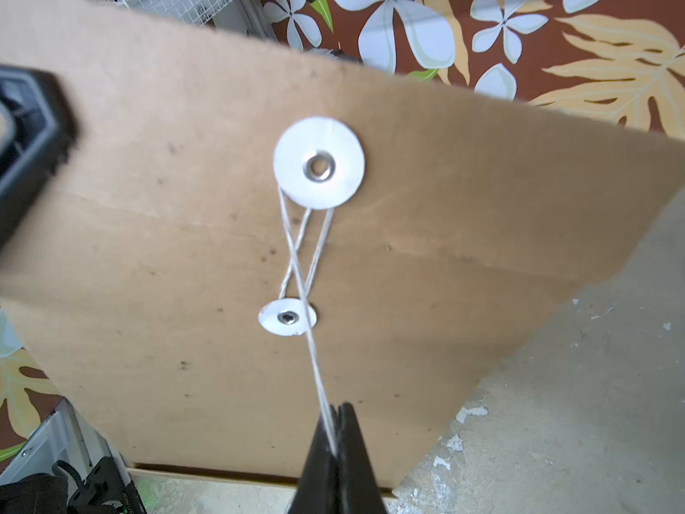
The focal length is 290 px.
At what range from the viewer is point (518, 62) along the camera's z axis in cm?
43.4

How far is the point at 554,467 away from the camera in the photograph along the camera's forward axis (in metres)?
0.264

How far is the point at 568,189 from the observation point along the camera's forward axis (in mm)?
85

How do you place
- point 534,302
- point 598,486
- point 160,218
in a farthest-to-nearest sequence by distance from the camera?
point 598,486, point 534,302, point 160,218

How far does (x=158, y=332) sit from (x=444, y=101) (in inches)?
5.61

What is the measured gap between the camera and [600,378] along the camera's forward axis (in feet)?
0.942

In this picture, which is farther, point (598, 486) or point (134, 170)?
point (598, 486)

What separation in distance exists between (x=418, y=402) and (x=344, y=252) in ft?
0.351

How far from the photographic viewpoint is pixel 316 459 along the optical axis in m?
0.071

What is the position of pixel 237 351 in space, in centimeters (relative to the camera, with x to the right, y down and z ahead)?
(-5.1, 4.3, 13.8)

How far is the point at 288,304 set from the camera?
116 millimetres

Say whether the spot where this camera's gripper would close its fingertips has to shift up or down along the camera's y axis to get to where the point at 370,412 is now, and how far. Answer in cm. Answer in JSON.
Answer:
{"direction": "down", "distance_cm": 3.4}

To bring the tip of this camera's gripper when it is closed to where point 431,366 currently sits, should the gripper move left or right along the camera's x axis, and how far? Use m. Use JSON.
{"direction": "right", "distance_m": 0.044}

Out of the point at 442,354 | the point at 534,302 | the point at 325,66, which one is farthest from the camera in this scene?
the point at 442,354

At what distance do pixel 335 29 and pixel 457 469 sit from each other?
67.0cm

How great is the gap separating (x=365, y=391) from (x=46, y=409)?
2.299ft

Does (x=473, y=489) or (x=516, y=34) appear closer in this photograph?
(x=473, y=489)

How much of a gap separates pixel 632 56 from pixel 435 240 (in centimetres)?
48.1

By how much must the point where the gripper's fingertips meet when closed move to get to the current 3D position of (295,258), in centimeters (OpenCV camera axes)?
(-1.4, -5.0, 0.2)

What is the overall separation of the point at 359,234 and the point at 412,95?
40 mm

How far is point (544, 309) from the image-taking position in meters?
0.114

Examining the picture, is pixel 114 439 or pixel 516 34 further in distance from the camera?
pixel 516 34

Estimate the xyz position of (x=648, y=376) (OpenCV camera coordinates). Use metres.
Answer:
(0.284, 0.103, 0.276)

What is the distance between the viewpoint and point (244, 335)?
0.429ft

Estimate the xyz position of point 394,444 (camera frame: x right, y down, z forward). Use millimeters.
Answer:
(35, 119, 197)

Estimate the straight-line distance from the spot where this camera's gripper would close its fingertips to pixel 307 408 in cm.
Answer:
8.4

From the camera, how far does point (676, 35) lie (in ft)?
1.098
